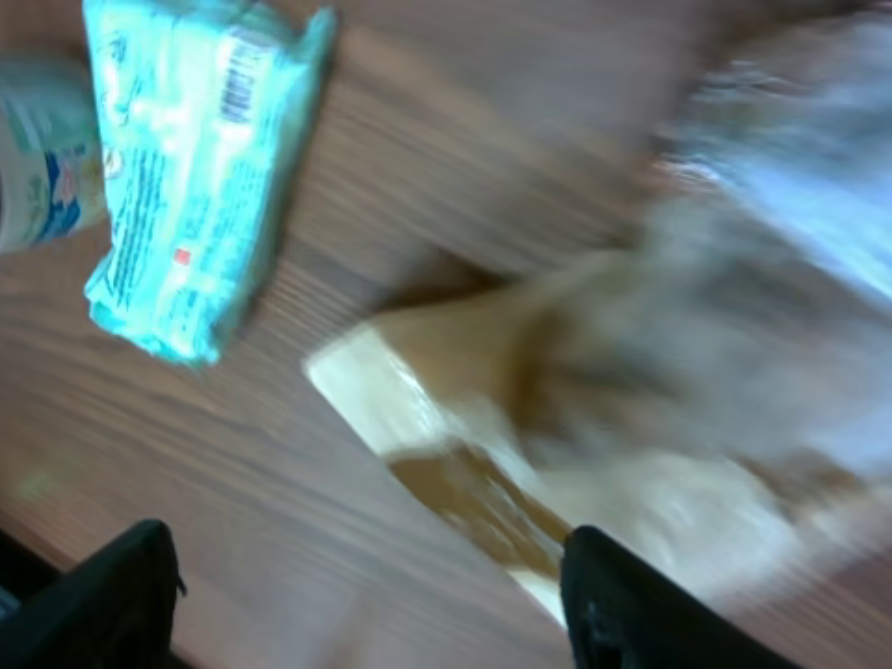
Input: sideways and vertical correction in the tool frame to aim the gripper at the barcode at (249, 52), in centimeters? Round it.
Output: 3 left, 7 up
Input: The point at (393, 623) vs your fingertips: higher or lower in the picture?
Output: lower
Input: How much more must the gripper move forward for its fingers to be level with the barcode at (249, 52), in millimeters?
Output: 102
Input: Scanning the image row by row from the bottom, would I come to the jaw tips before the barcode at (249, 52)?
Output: yes
